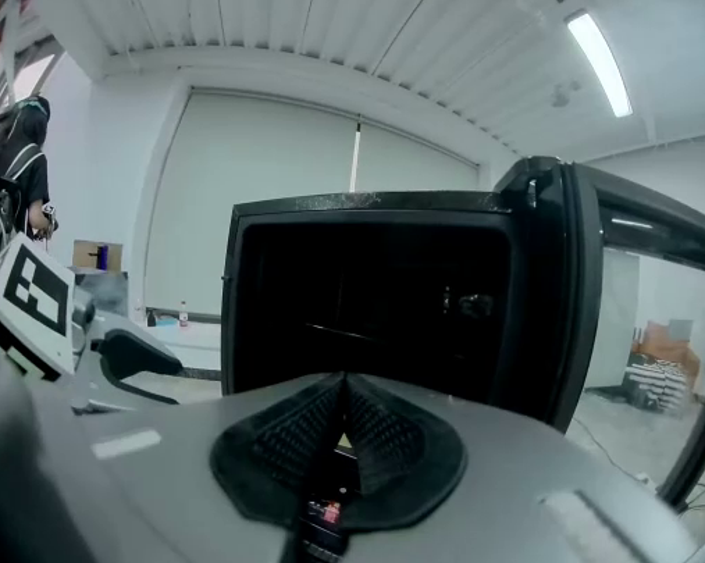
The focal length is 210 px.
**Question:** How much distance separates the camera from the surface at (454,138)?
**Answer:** 2.11 metres

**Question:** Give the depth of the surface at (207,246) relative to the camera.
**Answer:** 1.55 metres

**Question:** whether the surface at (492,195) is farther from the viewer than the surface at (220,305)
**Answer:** No

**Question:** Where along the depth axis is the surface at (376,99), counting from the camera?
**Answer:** 1.69 metres

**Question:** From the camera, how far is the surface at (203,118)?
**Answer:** 1.40 metres

